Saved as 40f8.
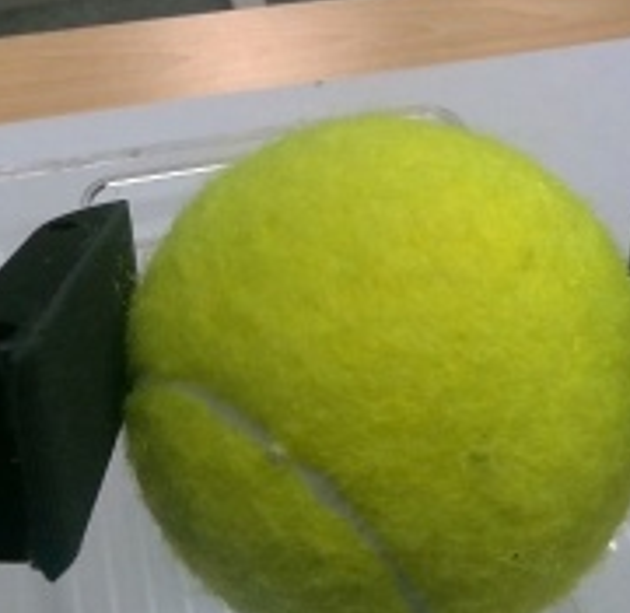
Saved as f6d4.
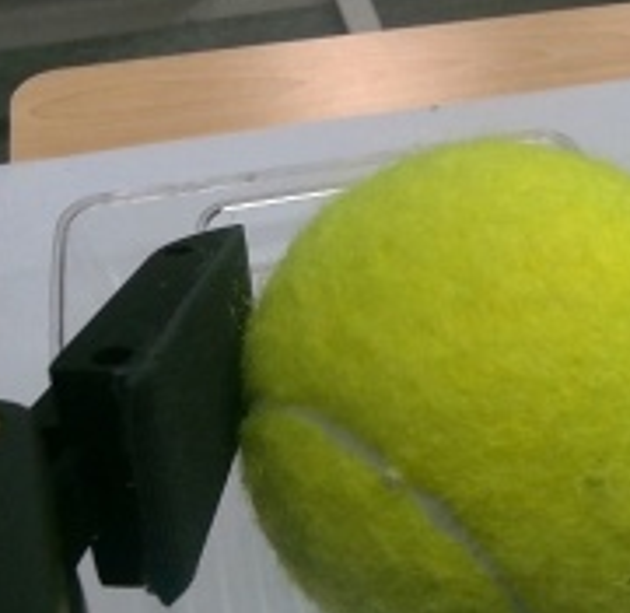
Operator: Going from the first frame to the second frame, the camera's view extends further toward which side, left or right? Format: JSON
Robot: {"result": "left"}
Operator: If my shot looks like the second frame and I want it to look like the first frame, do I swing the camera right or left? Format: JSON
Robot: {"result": "right"}
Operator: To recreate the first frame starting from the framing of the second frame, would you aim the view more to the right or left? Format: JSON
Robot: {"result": "right"}
